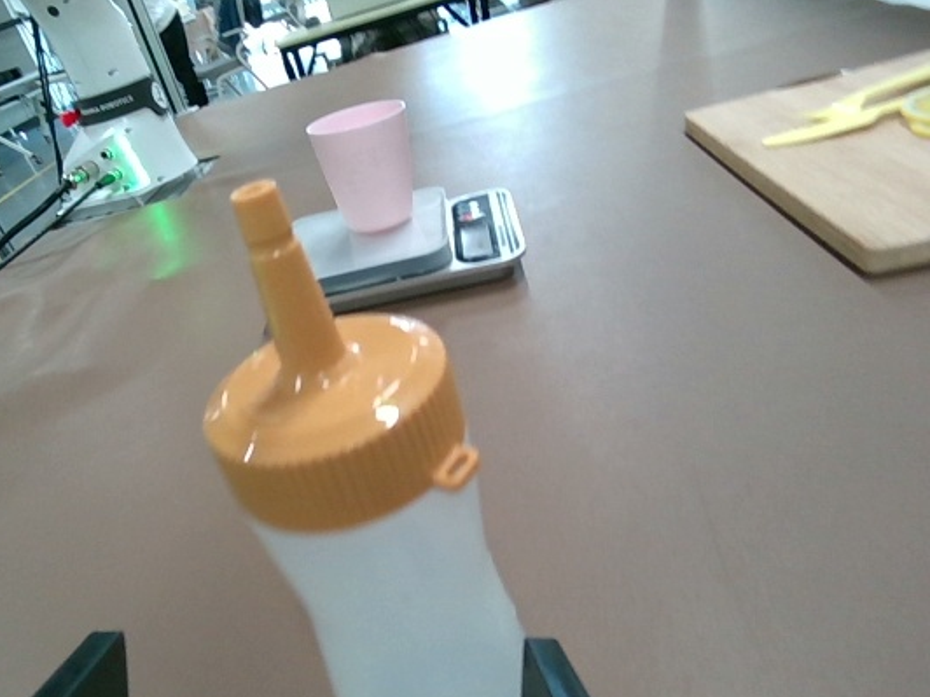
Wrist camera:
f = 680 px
(1) In the displayed image, does the bottle lie down or up relative to the cup? Answer in JSON.
Solution: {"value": "down"}
(2) quick depth q: does the bottle need to go farther from the cam or closer to the cam to get to the cup? Answer in JSON.
Solution: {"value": "farther"}
